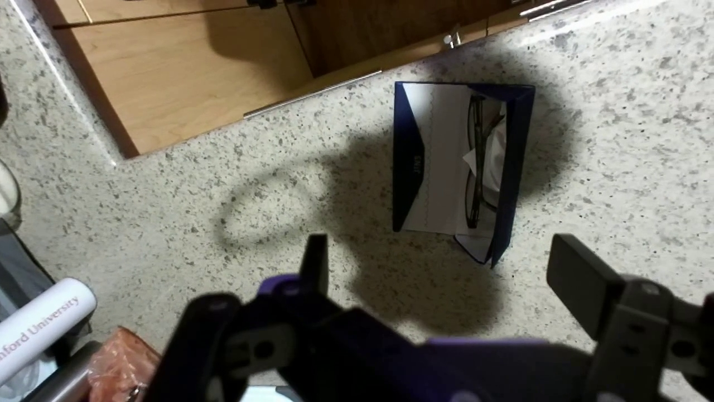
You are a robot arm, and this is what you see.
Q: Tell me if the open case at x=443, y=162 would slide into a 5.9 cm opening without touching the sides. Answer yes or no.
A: No.
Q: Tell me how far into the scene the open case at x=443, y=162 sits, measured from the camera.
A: 16.6 in.
